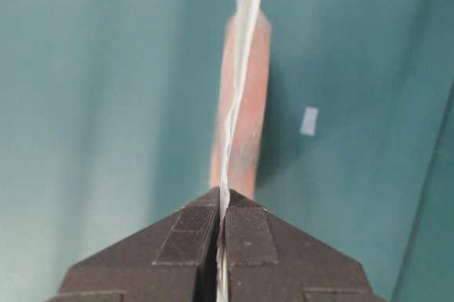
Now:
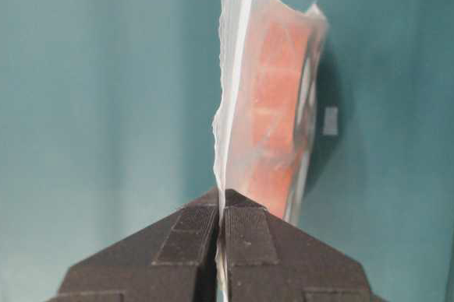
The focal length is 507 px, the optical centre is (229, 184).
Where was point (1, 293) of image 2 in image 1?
out of view
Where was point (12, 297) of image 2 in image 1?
out of view
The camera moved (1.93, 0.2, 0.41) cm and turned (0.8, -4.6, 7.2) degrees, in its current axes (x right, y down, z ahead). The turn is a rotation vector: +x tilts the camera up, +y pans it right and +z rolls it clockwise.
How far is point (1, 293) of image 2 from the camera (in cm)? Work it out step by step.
Match in image 1: out of view, so can't triangulate
Depth ≈ 40.7 cm
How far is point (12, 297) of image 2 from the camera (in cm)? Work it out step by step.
Match in image 1: out of view, so can't triangulate
Depth ≈ 40.7 cm
